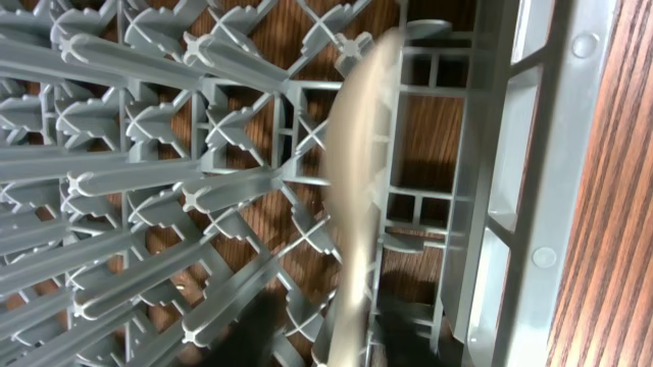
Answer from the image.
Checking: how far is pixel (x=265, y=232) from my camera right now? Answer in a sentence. Along the camera's viewing axis, pixel (x=265, y=232) is 20.5 cm out.
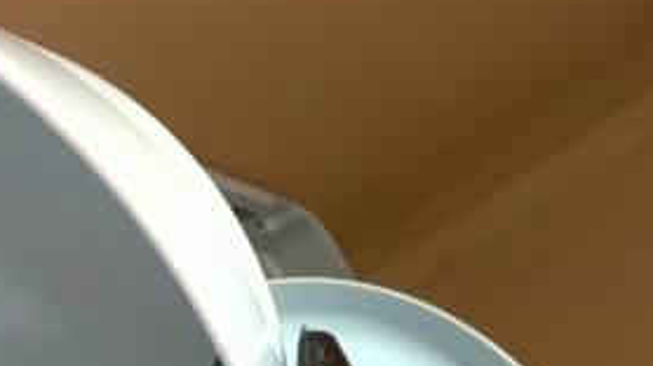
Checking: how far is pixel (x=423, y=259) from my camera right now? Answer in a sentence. Along the camera's viewing axis, pixel (x=423, y=259) is 60.3 cm out.
